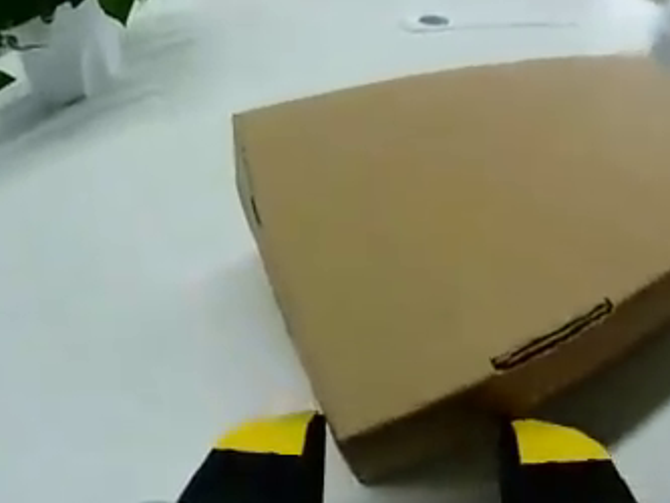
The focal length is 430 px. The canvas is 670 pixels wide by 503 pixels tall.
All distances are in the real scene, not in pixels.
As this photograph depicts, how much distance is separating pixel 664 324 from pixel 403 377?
0.630 ft

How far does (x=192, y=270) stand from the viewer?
253 millimetres

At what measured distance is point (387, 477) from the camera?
0.166 meters

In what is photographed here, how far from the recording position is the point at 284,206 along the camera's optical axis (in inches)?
5.61

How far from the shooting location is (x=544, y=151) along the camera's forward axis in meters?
0.148

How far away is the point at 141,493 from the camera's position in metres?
0.166

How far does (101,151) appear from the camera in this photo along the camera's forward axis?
0.356 m

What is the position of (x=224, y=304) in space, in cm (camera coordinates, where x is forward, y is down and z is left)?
(23.5, 3.0, 6.3)

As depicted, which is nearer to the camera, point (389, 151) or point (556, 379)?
point (556, 379)

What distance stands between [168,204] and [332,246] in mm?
211

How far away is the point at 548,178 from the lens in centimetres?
13.8

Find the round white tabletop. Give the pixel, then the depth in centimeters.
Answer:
(53, 282), 25.6 centimeters

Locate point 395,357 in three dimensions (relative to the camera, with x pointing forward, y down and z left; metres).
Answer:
(0.105, 0.027, -0.015)

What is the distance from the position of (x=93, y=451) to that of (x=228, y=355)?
9.7 cm

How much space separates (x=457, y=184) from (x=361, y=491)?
5.28 inches

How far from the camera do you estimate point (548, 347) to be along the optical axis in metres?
0.101

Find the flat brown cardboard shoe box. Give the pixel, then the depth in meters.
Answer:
(506,226), 0.125 meters

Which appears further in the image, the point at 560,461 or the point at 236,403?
the point at 236,403

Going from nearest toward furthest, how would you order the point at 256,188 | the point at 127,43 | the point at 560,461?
the point at 560,461
the point at 256,188
the point at 127,43
